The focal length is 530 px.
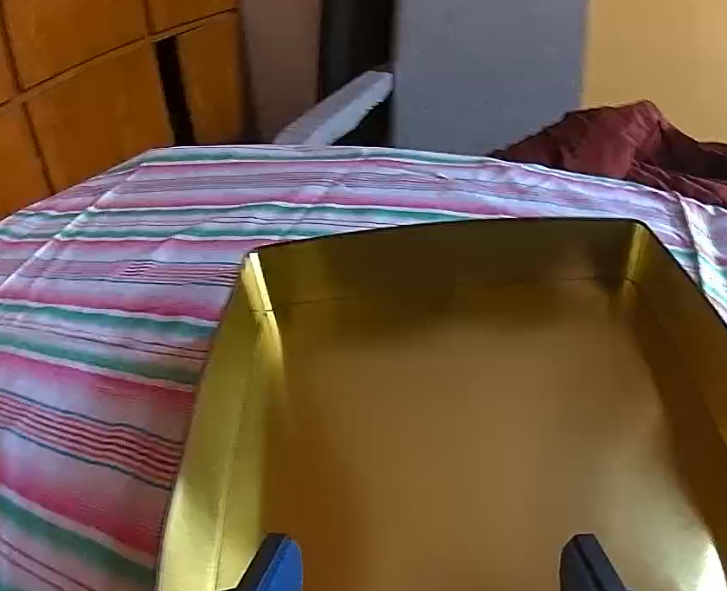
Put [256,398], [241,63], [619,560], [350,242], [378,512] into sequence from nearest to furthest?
[619,560], [378,512], [256,398], [350,242], [241,63]

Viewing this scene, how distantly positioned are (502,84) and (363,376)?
85.5cm

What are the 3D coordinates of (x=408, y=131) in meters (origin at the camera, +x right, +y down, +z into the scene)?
(0.087, -0.350, 1.087)

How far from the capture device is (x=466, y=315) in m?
0.35

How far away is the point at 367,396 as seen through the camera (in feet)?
0.99

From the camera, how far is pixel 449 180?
527mm

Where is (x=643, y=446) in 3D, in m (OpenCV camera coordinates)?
(0.150, 0.077, 0.248)

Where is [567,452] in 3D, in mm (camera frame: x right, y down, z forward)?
(106, 80, 252)

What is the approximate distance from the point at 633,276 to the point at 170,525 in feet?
1.08

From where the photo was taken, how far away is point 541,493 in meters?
0.24

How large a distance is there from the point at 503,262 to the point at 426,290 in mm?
57

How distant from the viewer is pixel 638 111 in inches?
23.99

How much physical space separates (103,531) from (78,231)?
0.44 metres

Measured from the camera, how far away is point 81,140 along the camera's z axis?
90.0cm

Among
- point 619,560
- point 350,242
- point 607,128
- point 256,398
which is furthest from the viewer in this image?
point 607,128

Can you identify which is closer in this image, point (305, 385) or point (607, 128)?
point (305, 385)

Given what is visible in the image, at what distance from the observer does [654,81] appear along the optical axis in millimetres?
854

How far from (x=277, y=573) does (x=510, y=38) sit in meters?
1.05

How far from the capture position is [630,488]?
22.9 centimetres

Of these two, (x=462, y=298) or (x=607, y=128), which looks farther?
(x=607, y=128)

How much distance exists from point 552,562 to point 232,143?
53.79 inches

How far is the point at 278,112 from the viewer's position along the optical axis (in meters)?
1.49

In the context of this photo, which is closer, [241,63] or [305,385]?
[305,385]
